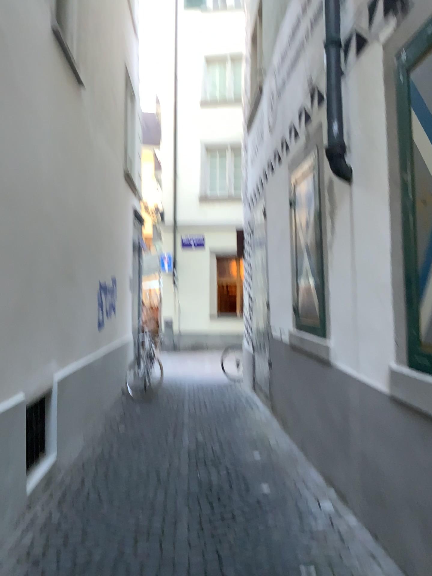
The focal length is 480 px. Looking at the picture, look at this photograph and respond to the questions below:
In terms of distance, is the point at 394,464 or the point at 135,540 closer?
the point at 394,464

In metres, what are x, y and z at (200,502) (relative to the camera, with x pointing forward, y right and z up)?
(3.36, -0.11, -1.49)

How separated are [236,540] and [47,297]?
2118 mm

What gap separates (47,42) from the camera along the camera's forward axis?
3.66m

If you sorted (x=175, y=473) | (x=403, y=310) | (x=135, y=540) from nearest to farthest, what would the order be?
(x=403, y=310) → (x=135, y=540) → (x=175, y=473)

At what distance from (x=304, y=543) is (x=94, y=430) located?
9.23ft

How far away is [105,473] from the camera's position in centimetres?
385

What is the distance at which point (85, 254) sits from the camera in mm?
4987

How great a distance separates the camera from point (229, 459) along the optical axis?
168 inches

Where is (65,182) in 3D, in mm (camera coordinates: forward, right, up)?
(4129, -1299, 912)

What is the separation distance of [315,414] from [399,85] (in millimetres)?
2574

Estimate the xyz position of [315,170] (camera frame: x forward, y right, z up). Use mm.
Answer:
(3774, 786, 923)

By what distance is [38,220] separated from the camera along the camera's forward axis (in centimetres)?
333

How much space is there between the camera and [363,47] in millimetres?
2724

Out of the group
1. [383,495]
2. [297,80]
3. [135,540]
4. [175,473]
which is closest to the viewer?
[383,495]

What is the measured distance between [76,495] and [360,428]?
1.98 m

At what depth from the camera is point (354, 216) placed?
3.00 metres

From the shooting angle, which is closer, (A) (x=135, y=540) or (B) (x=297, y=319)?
(A) (x=135, y=540)

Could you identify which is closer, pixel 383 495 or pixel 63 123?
pixel 383 495

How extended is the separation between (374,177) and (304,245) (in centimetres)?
158

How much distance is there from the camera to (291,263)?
4.72 m

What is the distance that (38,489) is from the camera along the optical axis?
330cm

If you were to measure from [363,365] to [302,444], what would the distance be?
1712 mm
